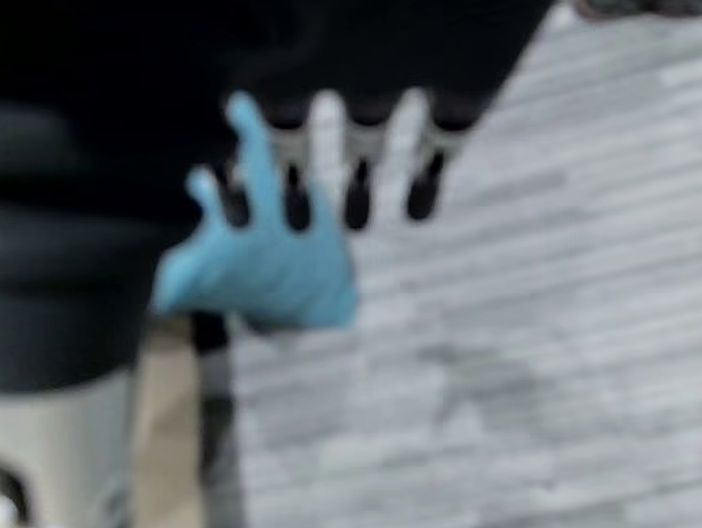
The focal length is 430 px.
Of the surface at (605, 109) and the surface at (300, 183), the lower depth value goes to the surface at (300, 183).
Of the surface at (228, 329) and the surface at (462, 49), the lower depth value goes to the surface at (462, 49).
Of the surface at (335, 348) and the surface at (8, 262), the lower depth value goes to the surface at (8, 262).
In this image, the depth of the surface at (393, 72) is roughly 83 mm.
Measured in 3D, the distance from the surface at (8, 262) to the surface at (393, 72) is 73 mm.
